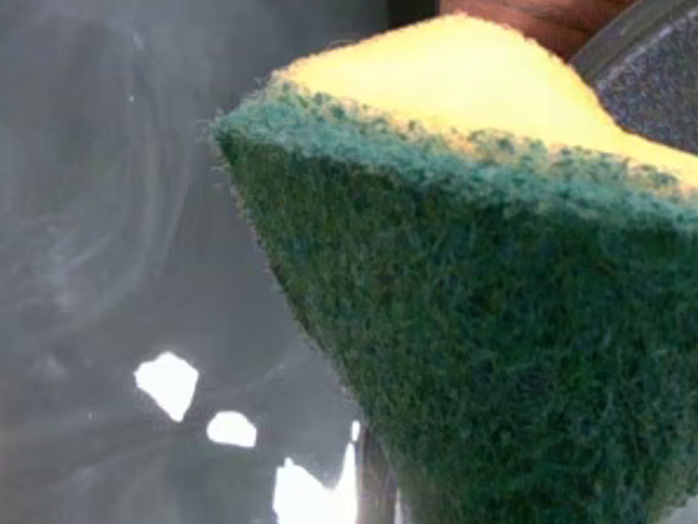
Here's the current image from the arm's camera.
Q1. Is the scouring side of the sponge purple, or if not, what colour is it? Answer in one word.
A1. Green

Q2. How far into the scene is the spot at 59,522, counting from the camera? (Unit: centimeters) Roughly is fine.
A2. 26 cm

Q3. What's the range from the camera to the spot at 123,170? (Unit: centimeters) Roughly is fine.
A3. 23 cm

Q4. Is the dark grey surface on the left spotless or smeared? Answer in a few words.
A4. Smeared with pale streaks

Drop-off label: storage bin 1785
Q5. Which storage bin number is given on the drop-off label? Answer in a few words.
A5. Bin 1785

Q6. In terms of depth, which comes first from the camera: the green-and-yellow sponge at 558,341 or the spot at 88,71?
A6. The green-and-yellow sponge at 558,341

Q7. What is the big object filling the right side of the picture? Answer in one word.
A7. Sponge

